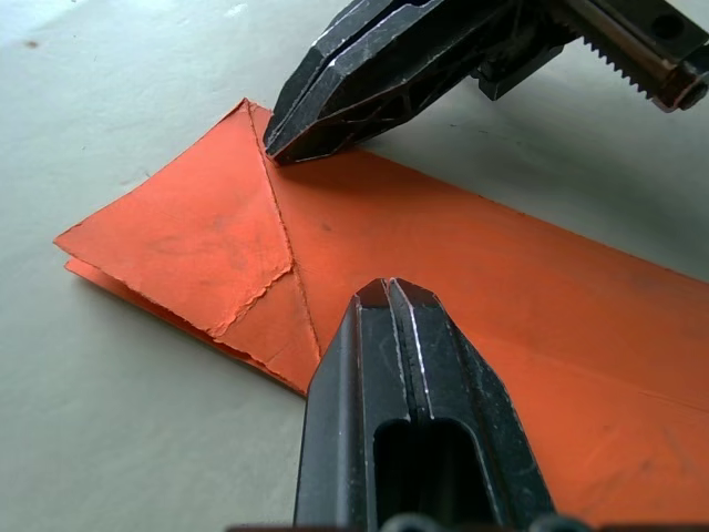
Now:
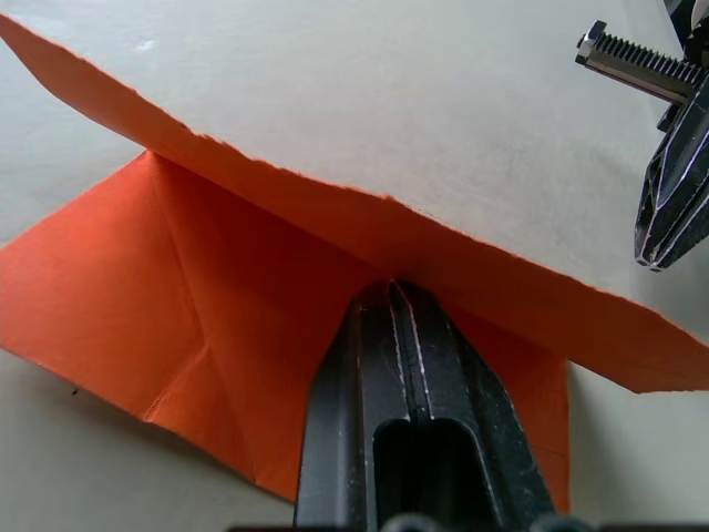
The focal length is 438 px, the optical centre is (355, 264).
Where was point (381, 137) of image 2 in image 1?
hidden
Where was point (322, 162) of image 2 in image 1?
hidden
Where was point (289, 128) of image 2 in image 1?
hidden
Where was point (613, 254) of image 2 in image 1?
out of view
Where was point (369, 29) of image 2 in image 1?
out of view
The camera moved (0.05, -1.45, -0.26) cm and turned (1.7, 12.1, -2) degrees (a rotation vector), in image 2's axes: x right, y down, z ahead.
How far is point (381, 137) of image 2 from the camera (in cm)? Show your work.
Same point in image 1: hidden, so can't triangulate
Depth by eye ≈ 16.5 cm
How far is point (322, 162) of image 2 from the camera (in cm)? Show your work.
Same point in image 1: hidden, so can't triangulate
Depth by eye ≈ 14.8 cm
